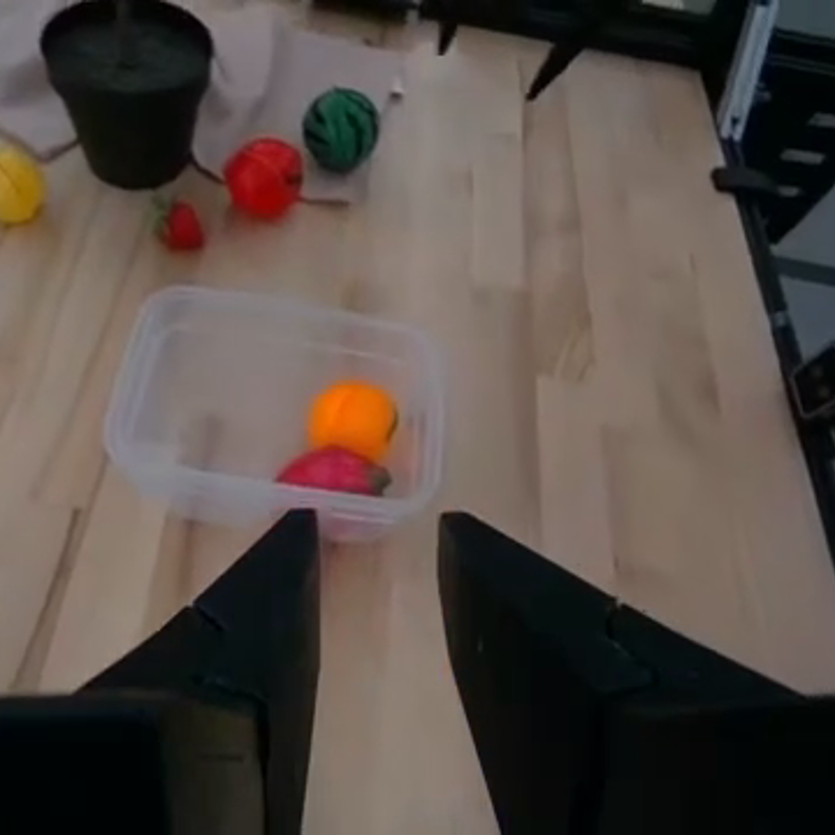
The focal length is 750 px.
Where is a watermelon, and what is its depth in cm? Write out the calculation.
Position in the image: (344, 124)
Opposite edges: (313, 157), (371, 99)
Span in pixels = √((371 - 313)² + (157 - 99)²) = 82 px
Actual span ≈ 6.2 cm
Distance = focal length × actual span / span in pixels = 750 × 6.2 / 82 = 56.7 cm
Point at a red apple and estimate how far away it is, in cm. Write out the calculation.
Position in the image: (260, 177)
Opposite edges: (264, 138), (264, 219)
Span in pixels = 219 - 138 = 81 px
Actual span ≈ 5.9 cm
Distance = focal length × actual span / span in pixels = 750 × 5.9 / 81 = 54.6 cm
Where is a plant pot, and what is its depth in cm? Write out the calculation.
Position in the image: (128, 84)
Opposite edges: (59, 95), (202, 95)
Span in pixels = 202 - 59 = 143 px
Actual span ≈ 9.8 cm
Distance = focal length × actual span / span in pixels = 750 × 9.8 / 143 = 51.4 cm
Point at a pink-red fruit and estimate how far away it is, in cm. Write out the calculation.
Position in the image: (332, 474)
Opposite edges: (287, 464), (389, 474)
Span in pixels = √((389 - 287)² + (474 - 464)²) = 102 px
Actual span ≈ 5.8 cm
Distance = focal length × actual span / span in pixels = 750 × 5.8 / 102 = 42.6 cm
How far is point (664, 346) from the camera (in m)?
0.573
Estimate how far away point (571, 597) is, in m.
0.076
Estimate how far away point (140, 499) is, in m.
0.456
